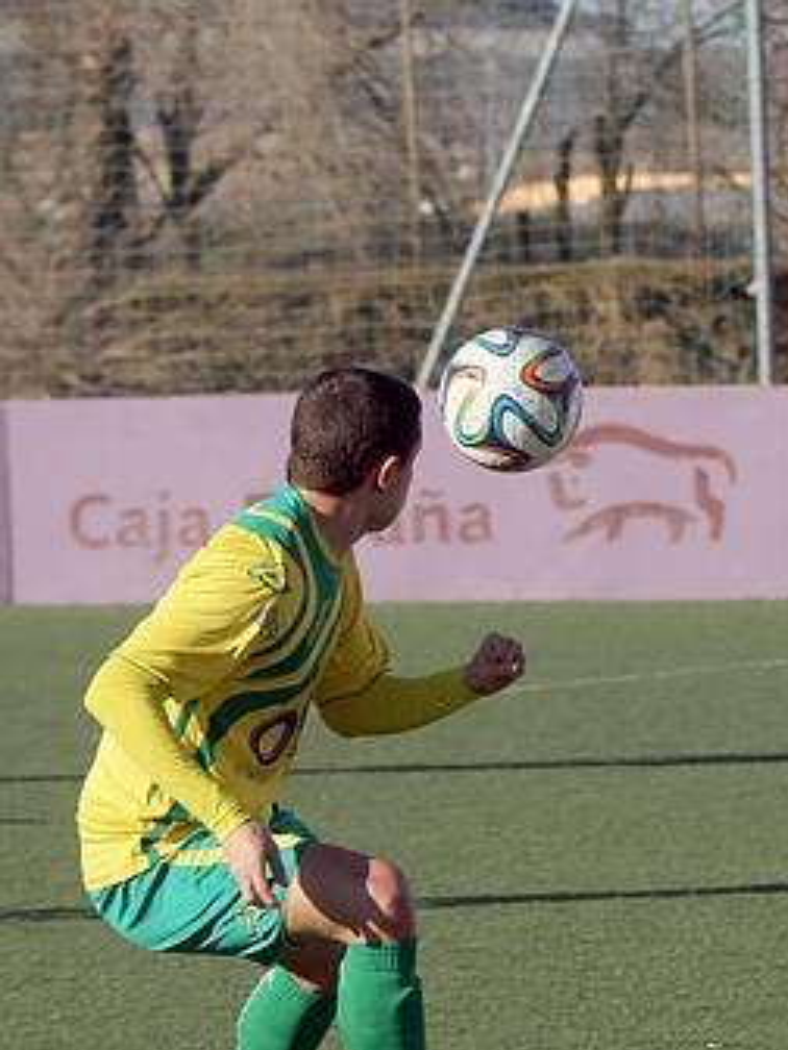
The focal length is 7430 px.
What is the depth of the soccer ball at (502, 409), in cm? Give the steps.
Endpoints: (510, 327), (510, 473)
Actual size ≈ 26.6 cm
Apparent size = 473 - 327 = 146 px
Distance = focal length × actual size / apparent size = 7430 × 26.6 / 146 = 1353.7 cm
